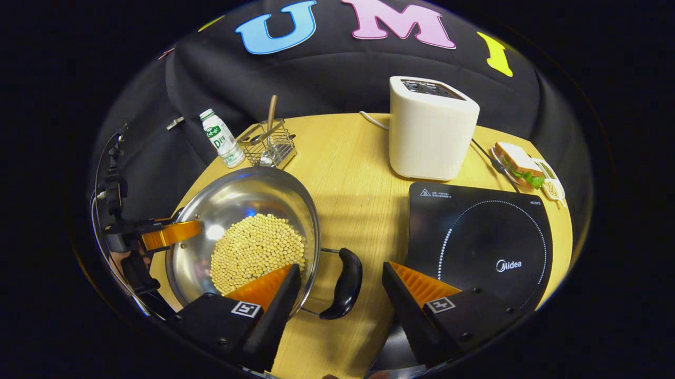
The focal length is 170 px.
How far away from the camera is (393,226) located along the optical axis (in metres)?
0.227

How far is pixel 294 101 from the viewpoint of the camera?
1.841 feet

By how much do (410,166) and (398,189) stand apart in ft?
0.162

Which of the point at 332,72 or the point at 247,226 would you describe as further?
the point at 332,72

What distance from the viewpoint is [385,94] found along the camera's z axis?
50.2 cm

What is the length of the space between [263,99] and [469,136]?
2.241 ft

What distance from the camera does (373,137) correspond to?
390 mm

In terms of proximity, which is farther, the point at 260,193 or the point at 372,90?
the point at 372,90

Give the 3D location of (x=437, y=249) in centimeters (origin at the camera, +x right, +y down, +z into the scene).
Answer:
(10.8, 6.8, 15.0)

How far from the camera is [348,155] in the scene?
1.173 feet

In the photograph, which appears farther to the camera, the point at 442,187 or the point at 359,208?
the point at 359,208

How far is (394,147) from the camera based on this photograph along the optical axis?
0.257 m

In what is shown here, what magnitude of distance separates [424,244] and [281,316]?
0.156 m

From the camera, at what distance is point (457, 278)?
0.399 feet

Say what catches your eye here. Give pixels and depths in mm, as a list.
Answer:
- induction cooktop (474, 237): 145 mm

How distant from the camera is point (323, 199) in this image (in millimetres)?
285

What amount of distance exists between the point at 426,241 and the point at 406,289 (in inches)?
3.37

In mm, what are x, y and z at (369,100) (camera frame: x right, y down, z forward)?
(123, -397, 543)
